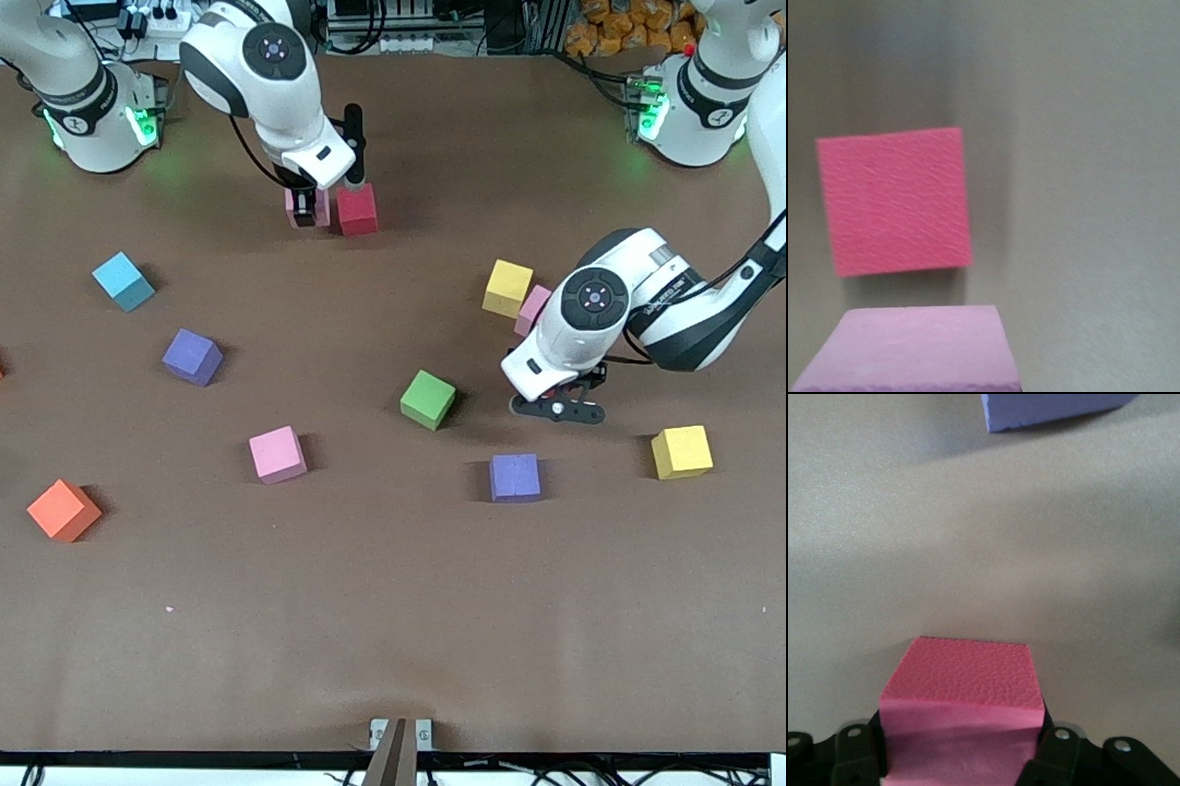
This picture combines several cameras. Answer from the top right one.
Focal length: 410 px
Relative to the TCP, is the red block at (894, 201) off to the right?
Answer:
no
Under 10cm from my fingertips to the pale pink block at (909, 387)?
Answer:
yes
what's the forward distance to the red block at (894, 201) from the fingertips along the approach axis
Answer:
In the gripper's forward direction, the gap from the tips to the red block at (894, 201) measures 0.8in.
